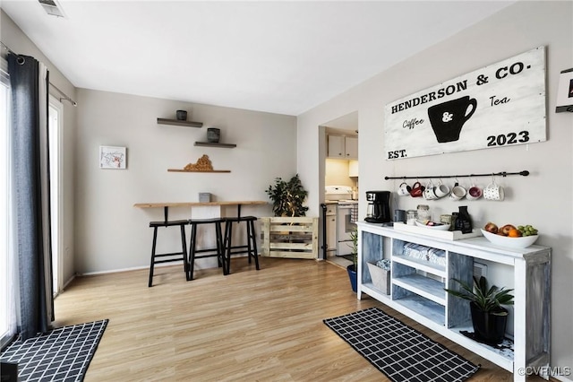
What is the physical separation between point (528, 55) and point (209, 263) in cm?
400

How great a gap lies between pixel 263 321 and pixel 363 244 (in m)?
1.27

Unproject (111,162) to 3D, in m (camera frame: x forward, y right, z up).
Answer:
(3.52, -2.37, 0.38)

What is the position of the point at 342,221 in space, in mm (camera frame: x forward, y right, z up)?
(4441, 957, -528)

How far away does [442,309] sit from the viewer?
216 centimetres

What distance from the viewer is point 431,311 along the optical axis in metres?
2.14

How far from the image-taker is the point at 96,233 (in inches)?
137

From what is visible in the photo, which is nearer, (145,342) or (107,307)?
(145,342)

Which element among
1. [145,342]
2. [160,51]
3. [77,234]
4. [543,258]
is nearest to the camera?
[543,258]

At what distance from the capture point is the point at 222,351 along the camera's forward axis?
186 centimetres

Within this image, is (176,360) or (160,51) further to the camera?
(160,51)

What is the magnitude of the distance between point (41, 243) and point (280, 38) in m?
2.52

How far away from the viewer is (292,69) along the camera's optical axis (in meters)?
2.83

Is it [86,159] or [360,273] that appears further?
[86,159]

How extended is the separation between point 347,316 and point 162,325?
162 cm

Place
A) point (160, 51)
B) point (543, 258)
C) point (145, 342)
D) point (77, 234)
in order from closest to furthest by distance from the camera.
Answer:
point (543, 258) → point (145, 342) → point (160, 51) → point (77, 234)

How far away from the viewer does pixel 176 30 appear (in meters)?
2.11

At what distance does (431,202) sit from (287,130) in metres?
2.87

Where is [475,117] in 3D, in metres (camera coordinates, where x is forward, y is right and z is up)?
(1.99, 1.45, 0.56)

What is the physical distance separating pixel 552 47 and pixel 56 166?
4.44 m

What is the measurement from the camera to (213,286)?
122 inches

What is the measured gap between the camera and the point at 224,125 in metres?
4.18

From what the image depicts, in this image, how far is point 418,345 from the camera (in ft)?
6.29
